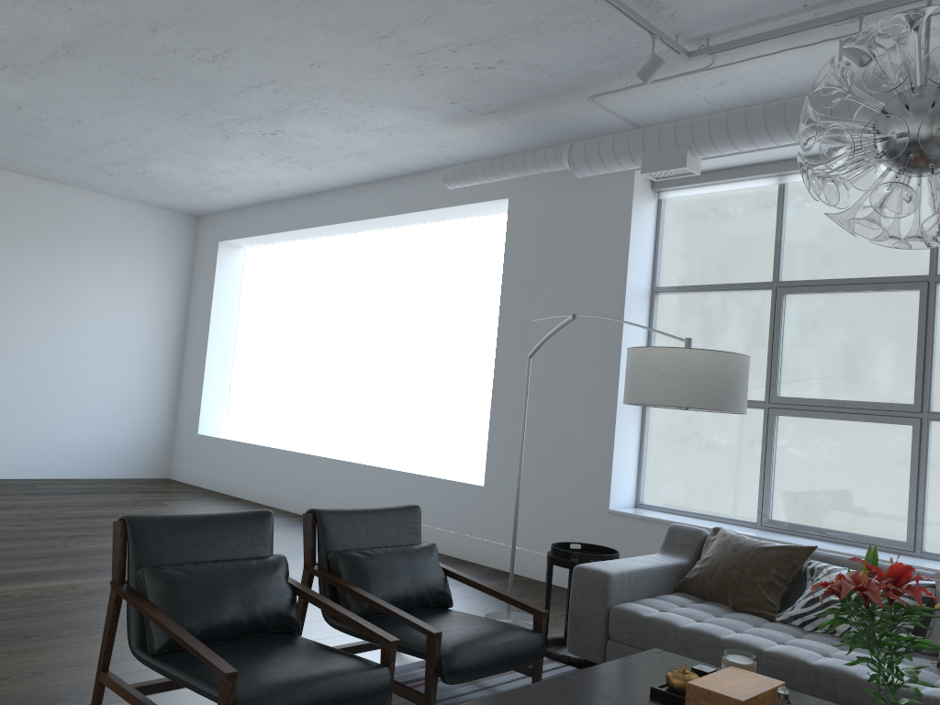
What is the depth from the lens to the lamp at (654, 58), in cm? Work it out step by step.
Edges: (656, 36), (640, 80)
Real size across the view ≈ 23.5 cm
Size in pixels = √((656 - 640)² + (80 - 36)²) = 47 px
Focal length ≈ 810 px
Distance = focal length · real size / size in pixels = 810 · 23.5 / 47 = 405.0 cm
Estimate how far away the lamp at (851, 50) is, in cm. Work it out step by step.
Edges: (859, 15), (867, 65)
Real size across the view ≈ 23.0 cm
Size in pixels = √((867 - 859)² + (65 - 15)²) = 51 px
Distance = focal length · real size / size in pixels = 810 · 23.0 / 51 = 365.3 cm
